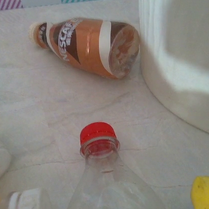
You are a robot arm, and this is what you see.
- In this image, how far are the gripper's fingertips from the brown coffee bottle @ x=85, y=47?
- around 15.1 cm
